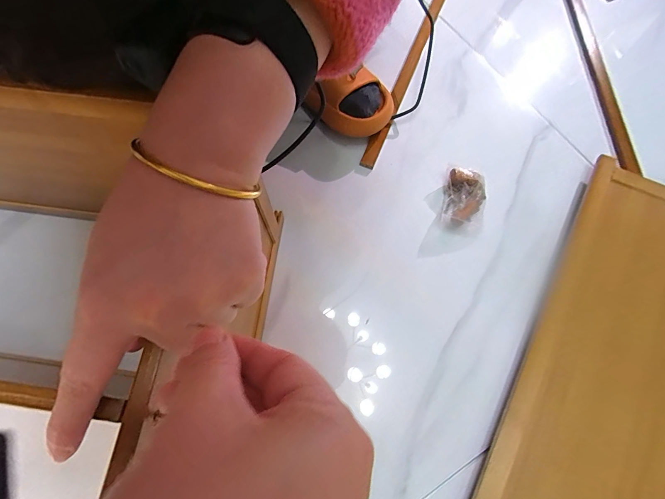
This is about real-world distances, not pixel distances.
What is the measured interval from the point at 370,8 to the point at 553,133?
48.8 cm

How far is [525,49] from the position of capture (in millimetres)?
745

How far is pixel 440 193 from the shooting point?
1.491ft

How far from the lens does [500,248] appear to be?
1.377ft

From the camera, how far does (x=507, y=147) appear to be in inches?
18.64

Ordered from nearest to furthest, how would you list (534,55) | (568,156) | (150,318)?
(150,318), (568,156), (534,55)

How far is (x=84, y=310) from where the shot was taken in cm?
13.1

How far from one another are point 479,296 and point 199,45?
1.240 feet

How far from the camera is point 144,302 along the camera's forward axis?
5.21 inches

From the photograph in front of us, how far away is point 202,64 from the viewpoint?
5.66 inches

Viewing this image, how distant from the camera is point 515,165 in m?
0.463

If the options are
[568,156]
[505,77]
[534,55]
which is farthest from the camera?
[505,77]

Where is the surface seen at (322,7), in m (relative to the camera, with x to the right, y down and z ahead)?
(-0.005, -0.108, 0.147)

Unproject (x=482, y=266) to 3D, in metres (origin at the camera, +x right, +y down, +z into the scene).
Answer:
(0.189, 0.021, 0.414)

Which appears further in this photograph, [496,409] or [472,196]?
[472,196]

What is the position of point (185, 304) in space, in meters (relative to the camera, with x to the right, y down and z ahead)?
(-0.060, 0.022, 0.135)

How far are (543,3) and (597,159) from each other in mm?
414

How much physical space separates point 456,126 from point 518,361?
34.3cm

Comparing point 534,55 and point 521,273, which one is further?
point 534,55

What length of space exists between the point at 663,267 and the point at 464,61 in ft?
1.364

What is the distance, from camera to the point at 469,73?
534 mm

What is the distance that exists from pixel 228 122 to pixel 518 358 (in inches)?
14.77

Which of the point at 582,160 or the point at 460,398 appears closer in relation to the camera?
the point at 460,398
